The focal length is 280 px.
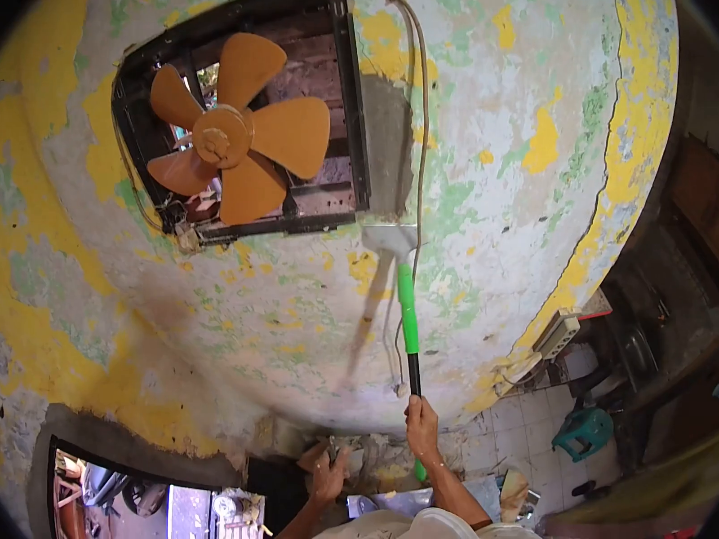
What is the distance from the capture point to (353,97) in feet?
0.980

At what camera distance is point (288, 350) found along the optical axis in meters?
0.796

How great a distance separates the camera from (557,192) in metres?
0.406

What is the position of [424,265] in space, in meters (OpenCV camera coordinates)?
(0.130, -0.007, 0.548)

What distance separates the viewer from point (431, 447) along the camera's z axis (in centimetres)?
47.9

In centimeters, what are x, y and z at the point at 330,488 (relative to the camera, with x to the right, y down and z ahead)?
(-6.1, 44.7, 43.3)

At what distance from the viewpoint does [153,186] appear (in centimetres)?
37.3

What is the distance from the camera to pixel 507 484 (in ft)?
4.690

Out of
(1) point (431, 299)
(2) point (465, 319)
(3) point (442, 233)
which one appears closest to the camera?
(3) point (442, 233)

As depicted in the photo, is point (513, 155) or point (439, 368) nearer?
point (513, 155)

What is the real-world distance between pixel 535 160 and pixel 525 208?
0.101 m

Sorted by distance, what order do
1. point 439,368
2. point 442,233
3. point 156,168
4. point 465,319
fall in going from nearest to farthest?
1. point 156,168
2. point 442,233
3. point 465,319
4. point 439,368

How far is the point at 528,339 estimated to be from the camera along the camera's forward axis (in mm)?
784

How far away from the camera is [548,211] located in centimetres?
43.7

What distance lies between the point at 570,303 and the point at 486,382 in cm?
57.5

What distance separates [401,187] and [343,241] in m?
0.146

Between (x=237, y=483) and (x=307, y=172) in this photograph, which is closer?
(x=307, y=172)

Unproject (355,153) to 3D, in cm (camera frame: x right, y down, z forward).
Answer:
(-0.5, -16.1, 36.1)

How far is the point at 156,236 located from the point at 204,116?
307mm

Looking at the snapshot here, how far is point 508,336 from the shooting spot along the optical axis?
0.766 m

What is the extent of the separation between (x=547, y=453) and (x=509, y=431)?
44.5cm

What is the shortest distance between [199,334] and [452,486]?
77.7cm
